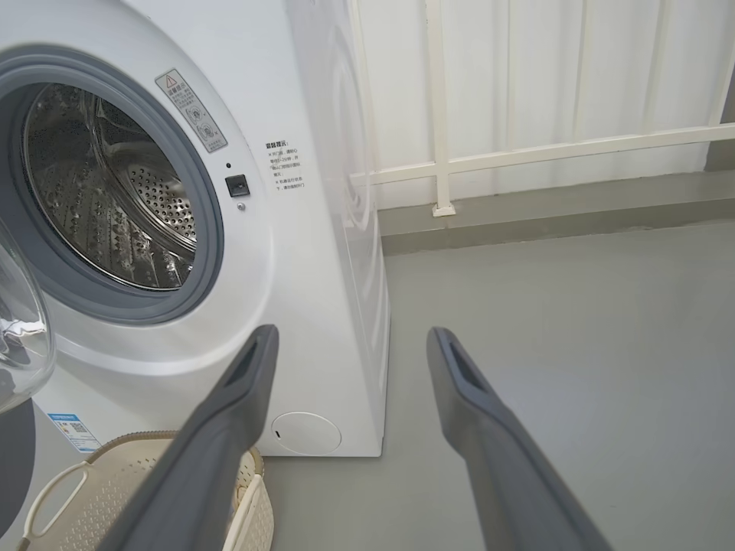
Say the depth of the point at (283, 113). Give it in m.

0.320 meters

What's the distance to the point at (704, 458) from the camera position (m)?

0.510 meters

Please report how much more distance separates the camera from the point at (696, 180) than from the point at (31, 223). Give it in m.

0.693 meters

